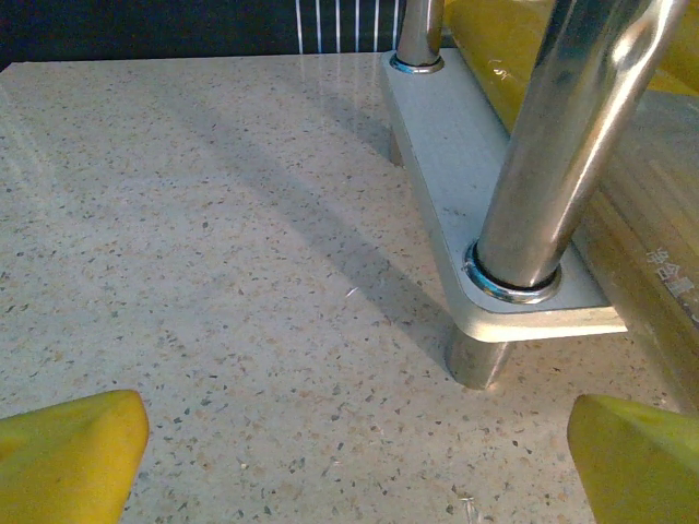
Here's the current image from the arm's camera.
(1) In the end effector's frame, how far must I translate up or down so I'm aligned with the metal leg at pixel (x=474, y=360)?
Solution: Down 37 millimeters.
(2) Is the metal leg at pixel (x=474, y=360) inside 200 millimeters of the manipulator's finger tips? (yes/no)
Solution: Yes.
